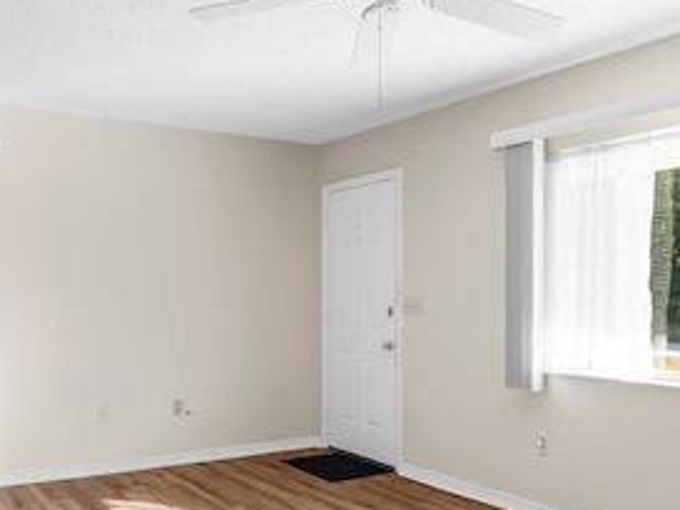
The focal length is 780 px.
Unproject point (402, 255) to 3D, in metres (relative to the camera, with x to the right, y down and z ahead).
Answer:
(0.45, 0.01, 5.42)

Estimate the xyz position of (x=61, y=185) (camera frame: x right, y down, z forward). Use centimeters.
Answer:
(-185, -45, 547)

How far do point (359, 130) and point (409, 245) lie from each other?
3.52 ft

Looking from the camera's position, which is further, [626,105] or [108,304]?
[108,304]

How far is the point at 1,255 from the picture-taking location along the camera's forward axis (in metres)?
5.24

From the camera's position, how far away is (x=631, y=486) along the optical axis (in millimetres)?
3657

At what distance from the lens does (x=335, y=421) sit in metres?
6.16

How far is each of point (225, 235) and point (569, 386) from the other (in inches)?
119

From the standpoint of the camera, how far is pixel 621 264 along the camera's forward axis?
3775mm

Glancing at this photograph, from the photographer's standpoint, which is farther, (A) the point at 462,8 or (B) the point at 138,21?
(B) the point at 138,21

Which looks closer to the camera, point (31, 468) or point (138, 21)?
point (138, 21)

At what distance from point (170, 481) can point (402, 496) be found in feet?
5.16

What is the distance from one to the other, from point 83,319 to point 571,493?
3.43 m

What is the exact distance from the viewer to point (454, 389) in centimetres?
488

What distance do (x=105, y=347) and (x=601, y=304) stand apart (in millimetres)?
3418

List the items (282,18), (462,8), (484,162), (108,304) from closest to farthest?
(462,8)
(282,18)
(484,162)
(108,304)

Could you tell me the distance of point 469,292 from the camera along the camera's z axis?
4.80 m

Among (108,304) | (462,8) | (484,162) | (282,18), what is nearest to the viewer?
(462,8)

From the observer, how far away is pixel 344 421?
6.03m

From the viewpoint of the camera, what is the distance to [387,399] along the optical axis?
553 centimetres

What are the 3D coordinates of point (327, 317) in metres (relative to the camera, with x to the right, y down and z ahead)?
(-0.08, 0.52, 6.35)

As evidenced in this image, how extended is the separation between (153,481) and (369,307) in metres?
1.92

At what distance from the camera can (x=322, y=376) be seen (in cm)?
636
